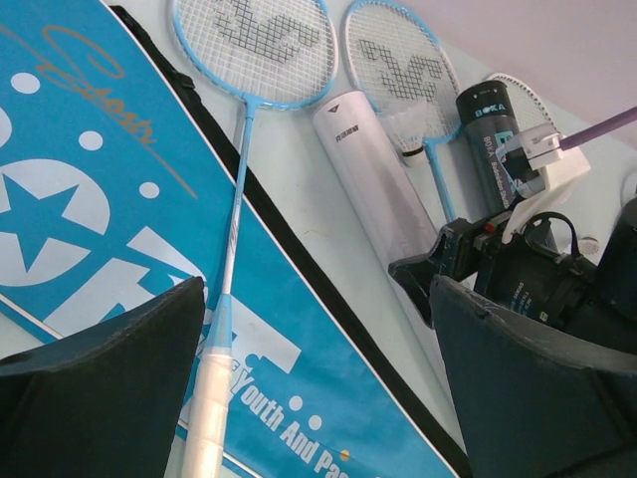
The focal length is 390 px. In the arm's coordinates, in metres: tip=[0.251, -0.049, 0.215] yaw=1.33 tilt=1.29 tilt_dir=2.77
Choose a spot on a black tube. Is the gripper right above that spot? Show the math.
Black tube: pixel (488, 129)
Spot straight below the gripper: (224, 342)
Error right in the image ≈ 0.305 m
Error up in the image ≈ 0.277 m
Image right, in the arm's axes = (cos(yaw), sin(yaw)) = (cos(1.33), sin(1.33)) = (0.238, 0.971)
Image up, in the arm's axes = (-sin(yaw), cos(yaw)) = (-0.971, 0.238)
Move = error right × image right + error up × image up = 0.305 × (0.238, 0.971) + 0.277 × (-0.971, 0.238) = (-0.196, 0.362) m
New position = tip + move = (0.251, -0.049) + (-0.196, 0.362) = (0.055, 0.313) m
Distance to move = √((-0.196)² + 0.362²) = 0.412 m
Lined up (within 0.02 m)? 0.412 ≥ 0.02, so no
